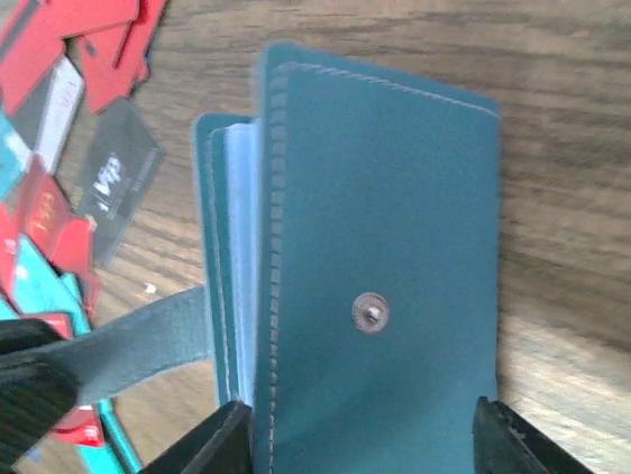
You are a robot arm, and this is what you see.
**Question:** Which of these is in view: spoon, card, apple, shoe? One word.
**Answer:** Card

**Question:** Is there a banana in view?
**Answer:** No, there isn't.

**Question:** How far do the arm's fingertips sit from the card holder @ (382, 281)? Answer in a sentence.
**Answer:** The card holder @ (382, 281) is located 3.2 cm from the end effector's fingertips.

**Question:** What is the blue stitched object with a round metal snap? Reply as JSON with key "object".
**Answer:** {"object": "card holder"}

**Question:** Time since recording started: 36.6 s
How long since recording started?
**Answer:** It has been 36.6 s since recording started.

